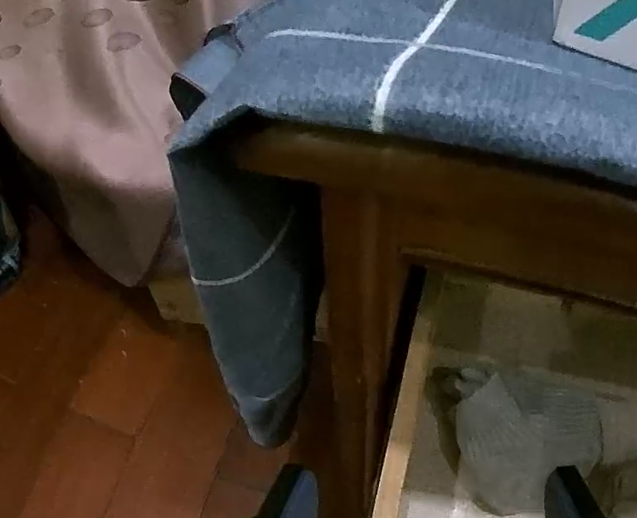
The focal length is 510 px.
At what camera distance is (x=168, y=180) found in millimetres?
489

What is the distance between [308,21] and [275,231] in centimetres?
8.3

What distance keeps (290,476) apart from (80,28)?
0.535 metres

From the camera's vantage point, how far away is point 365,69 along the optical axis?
0.352 feet

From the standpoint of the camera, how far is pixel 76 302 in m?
0.702

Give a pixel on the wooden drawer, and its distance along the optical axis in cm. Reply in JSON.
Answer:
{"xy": [388, 511], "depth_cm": 19.4}

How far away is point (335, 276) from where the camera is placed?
0.214 meters

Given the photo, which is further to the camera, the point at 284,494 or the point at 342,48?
the point at 342,48

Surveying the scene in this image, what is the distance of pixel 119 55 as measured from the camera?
1.592 ft

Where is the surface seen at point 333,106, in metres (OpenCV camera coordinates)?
(0.002, -0.032, 0.104)

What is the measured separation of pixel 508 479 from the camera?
241mm

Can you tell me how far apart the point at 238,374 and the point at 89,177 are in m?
0.358

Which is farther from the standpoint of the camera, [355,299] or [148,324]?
[148,324]

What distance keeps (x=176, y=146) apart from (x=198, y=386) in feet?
1.719

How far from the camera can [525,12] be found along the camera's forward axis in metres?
0.148

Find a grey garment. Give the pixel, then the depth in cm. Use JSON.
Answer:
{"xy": [522, 441], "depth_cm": 24.0}

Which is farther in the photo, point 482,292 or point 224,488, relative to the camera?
point 224,488

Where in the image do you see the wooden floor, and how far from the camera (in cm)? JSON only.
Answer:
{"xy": [21, 427], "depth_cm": 58.0}

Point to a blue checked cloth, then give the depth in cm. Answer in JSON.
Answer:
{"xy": [439, 70], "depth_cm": 10.5}

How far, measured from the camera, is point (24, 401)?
0.604 meters

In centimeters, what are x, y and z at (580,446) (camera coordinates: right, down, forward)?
(14.0, 10.0, 23.6)
